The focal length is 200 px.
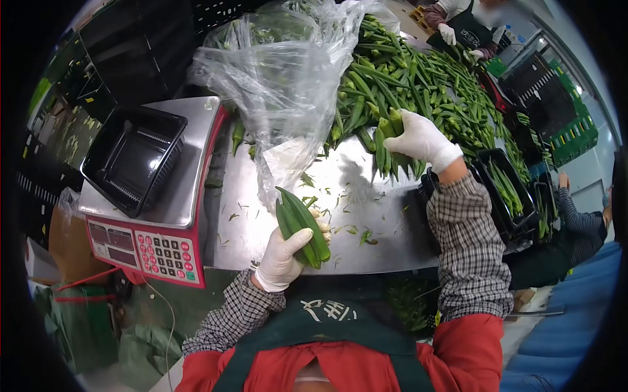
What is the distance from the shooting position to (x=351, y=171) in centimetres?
40.2

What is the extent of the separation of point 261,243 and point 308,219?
105 mm

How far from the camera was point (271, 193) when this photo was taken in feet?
1.042

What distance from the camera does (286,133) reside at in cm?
34.7

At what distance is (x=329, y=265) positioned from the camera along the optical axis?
34.0cm

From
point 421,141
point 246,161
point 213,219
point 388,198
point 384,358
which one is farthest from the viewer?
point 388,198

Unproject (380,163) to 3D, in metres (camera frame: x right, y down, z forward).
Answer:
(0.123, -0.071, 0.404)

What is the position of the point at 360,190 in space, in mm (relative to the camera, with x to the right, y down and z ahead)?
(79, -14, 394)

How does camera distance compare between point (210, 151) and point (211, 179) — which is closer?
point (210, 151)

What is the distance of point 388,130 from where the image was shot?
30.2cm

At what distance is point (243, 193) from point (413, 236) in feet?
1.182

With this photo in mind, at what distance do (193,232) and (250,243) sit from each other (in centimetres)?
10.8

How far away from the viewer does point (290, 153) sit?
1.148 feet

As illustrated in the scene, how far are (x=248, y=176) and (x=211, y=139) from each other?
0.345ft

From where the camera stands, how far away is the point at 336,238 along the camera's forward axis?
356 millimetres

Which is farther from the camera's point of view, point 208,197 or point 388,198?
point 388,198

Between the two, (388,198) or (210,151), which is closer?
(210,151)

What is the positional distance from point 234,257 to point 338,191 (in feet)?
0.738

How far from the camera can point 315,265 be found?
28.7cm

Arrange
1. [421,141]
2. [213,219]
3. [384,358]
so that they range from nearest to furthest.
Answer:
[384,358]
[421,141]
[213,219]

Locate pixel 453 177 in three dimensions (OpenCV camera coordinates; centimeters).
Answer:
(17.8, -2.7, 22.6)

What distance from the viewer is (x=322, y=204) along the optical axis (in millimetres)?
366

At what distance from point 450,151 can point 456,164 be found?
0.018m
